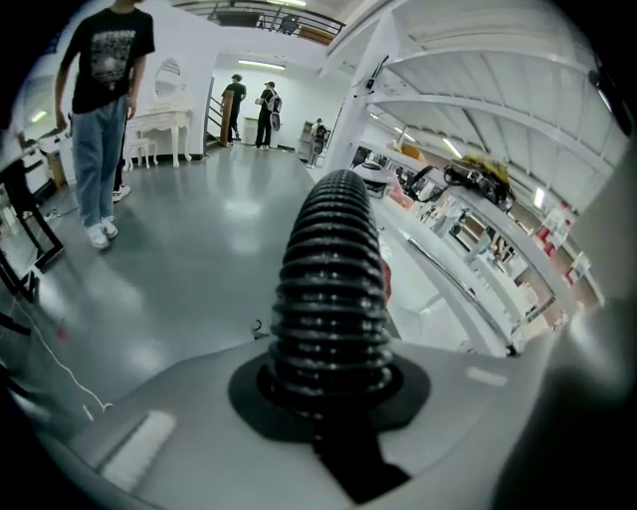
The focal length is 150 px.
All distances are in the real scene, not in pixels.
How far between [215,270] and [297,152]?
496.0 cm

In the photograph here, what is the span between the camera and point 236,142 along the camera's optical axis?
3.382 meters

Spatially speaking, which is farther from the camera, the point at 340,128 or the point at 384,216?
the point at 340,128

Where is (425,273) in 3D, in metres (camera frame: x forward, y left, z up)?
(0.663, -0.505, -0.096)

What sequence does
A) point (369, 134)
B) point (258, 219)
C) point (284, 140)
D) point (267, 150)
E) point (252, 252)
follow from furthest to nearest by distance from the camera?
point (369, 134)
point (284, 140)
point (267, 150)
point (258, 219)
point (252, 252)

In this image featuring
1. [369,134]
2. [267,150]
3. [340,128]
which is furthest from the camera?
[369,134]

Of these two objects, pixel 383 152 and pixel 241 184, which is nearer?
pixel 383 152

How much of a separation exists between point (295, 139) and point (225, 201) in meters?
4.230

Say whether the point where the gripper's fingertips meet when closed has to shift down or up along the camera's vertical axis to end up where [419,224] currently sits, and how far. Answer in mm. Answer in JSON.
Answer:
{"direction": "up", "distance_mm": 310}

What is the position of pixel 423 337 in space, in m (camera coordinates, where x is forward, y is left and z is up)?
(0.879, -0.710, -0.595)

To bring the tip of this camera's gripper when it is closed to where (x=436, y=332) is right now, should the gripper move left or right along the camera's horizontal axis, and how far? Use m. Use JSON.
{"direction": "right", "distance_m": 0.880}

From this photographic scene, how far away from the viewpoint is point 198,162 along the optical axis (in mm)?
1636

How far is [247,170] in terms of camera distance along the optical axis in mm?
1836

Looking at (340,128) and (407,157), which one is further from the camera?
(340,128)

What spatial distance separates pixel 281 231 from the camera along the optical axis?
3.467ft

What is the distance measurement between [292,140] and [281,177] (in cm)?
322.7

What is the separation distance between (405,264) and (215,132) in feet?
15.770

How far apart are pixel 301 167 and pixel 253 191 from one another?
172.8 centimetres

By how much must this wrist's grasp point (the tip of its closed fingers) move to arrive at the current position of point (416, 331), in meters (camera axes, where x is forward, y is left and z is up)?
(0.793, -0.650, -0.497)

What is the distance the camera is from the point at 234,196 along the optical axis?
122.5 centimetres

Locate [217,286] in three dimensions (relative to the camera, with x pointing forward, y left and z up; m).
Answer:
(0.614, 0.504, -0.152)

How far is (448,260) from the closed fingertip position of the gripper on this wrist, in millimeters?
1030

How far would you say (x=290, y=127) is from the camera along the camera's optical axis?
3.680 meters

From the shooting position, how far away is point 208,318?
0.501m

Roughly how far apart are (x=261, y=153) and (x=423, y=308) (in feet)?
12.970

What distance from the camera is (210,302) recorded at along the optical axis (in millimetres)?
550

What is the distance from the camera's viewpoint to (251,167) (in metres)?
1.969
